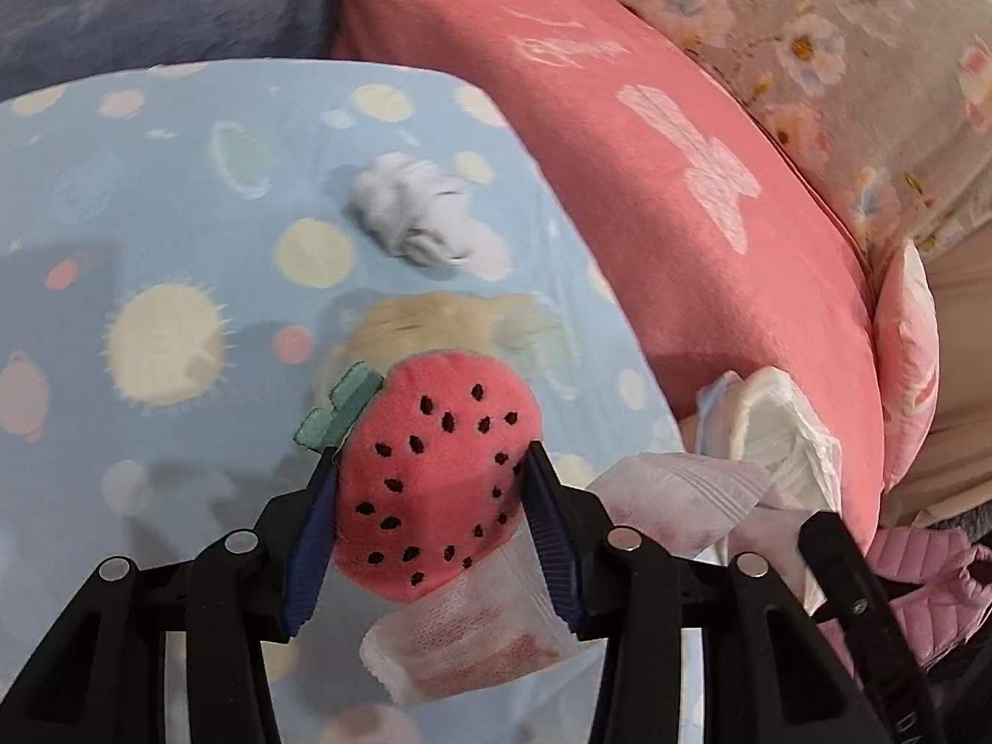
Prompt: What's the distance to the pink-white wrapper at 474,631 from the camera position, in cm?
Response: 9.5 centimeters.

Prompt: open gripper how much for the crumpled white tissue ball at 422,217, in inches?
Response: 2.7 inches.

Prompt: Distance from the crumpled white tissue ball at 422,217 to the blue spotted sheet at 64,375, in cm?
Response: 19.8 centimeters.

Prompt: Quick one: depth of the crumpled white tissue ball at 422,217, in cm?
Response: 23.0 centimeters.

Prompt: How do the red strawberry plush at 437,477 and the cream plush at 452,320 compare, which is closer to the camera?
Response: The red strawberry plush.

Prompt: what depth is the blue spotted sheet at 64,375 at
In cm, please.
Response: 15.8 centimeters.

